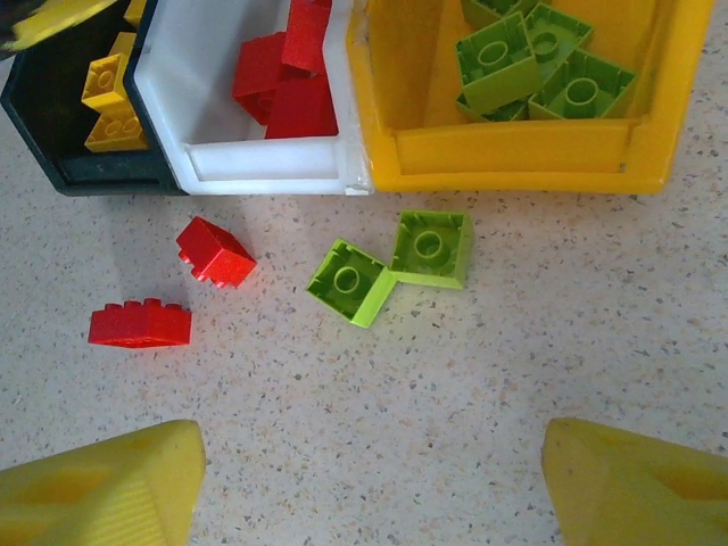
Move the jaws to point at the yellow plastic bin at (423, 147): how far each way? Use inches.
0.9 right, 1.5 up
From the wrist camera, does the white bin at (218, 154) show up left or right of the gripper?
left
wrist cam says up or down from the gripper axis for the white bin at (218, 154)?
up
How far must the end effector move forward until its tips are level with the white bin at (218, 154)? Use inches. Leave out the unit.
6.9
How far forward is the yellow plastic bin at (423, 147), measured from the fingertips along where the gripper points? Use inches. Leave out the unit.
5.1
